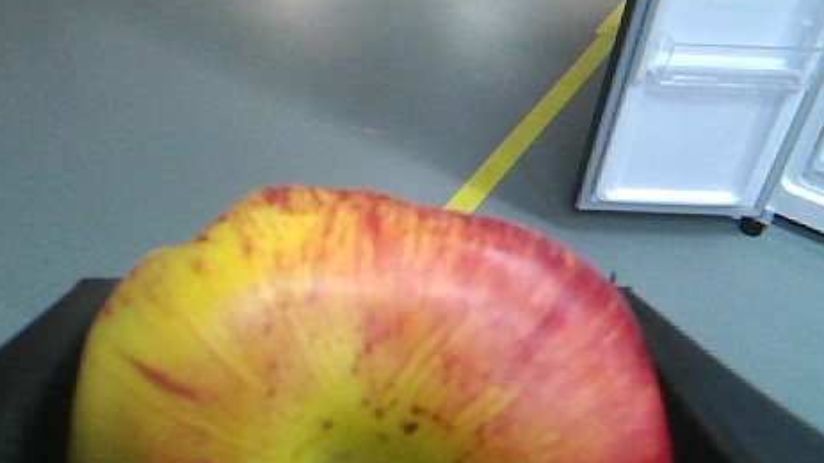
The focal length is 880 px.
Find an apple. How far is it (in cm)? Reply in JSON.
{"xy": [379, 371], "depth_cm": 8.6}
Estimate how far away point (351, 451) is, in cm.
8.6
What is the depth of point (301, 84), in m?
2.139
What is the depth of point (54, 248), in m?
1.650
